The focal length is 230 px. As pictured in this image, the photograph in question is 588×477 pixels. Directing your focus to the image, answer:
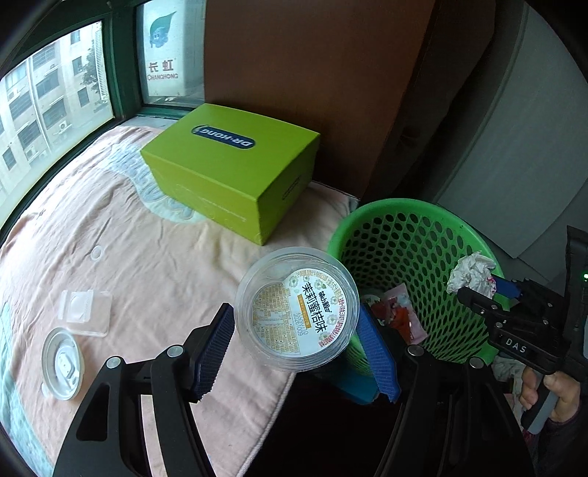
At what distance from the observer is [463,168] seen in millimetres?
393

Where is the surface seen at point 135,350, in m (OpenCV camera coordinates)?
(-0.168, 0.108, 0.180)

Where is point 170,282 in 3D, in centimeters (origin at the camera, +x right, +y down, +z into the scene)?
(-14.1, 3.8, 23.1)

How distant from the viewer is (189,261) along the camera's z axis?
24.8cm

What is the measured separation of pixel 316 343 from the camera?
10.9 centimetres

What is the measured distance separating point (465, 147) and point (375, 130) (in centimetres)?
32.9

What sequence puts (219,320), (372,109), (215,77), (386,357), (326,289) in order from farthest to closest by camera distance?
(215,77), (372,109), (326,289), (219,320), (386,357)

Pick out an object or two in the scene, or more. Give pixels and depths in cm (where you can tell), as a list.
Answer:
- bed [121,234]: 25.7 cm
- clear cup [297,309]
- window [56,107]

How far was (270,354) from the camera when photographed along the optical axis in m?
0.109

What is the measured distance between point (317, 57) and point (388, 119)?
0.118 m

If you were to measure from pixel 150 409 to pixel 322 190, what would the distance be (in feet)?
1.182

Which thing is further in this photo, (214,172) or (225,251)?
(225,251)

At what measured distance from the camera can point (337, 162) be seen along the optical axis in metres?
0.310

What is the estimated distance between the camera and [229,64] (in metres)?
0.237

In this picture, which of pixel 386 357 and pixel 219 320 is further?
pixel 219 320

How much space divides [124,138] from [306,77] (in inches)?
19.13

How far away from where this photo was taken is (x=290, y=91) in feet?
0.814

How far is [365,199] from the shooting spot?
34.9 cm
